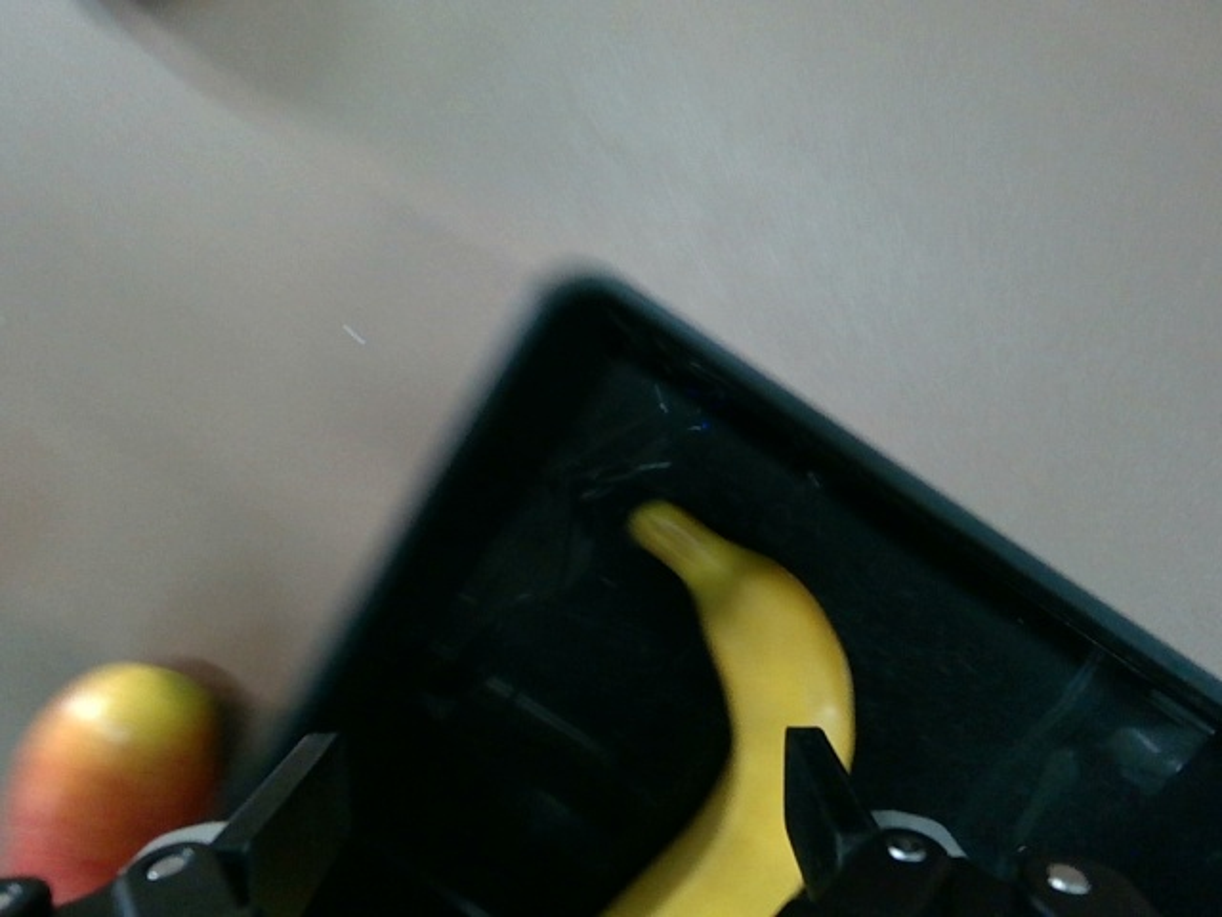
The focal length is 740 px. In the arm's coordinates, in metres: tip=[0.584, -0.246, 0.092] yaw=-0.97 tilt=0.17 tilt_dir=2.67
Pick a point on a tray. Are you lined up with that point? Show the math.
Tray: pixel (556, 554)
Spot straight below the gripper: (627, 599)
Error right in the image ≈ -0.024 m
Error up in the image ≈ 0.016 m
Image right, in the arm's axes = (cos(yaw), sin(yaw)) = (cos(-0.97), sin(-0.97)) = (0.565, -0.825)
Image up, in the arm's axes = (-sin(yaw), cos(yaw)) = (0.825, 0.565)
Move = error right × image right + error up × image up = -0.024 × (0.565, -0.825) + 0.016 × (0.825, 0.565) = (0.000, 0.029) m
Target = tip + move = (0.584, -0.246) + (0.000, 0.029) = (0.584, -0.217) m
Length of the move = √(0.000² + 0.029²) = 0.029 m
Lined up (within 0.02 m)? 0.029 ≥ 0.02, so no
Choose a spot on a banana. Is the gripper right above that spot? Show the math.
Banana: pixel (774, 660)
Spot straight below the gripper: (627, 599)
Error right in the image ≈ 0.049 m
Error up in the image ≈ -0.007 m
Image right, in the arm's axes = (cos(yaw), sin(yaw)) = (cos(-0.97), sin(-0.97)) = (0.565, -0.825)
Image up, in the arm's axes = (-sin(yaw), cos(yaw)) = (0.825, 0.565)
Move = error right × image right + error up × image up = 0.049 × (0.565, -0.825) + (-0.007) × (0.825, 0.565) = (0.022, -0.044) m
Target = tip + move = (0.584, -0.246) + (0.022, -0.044) = (0.606, -0.290) m
Length of the move = √(0.022² + (-0.044)²) = 0.049 m
Lined up (within 0.02 m)? 0.049 ≥ 0.02, so no
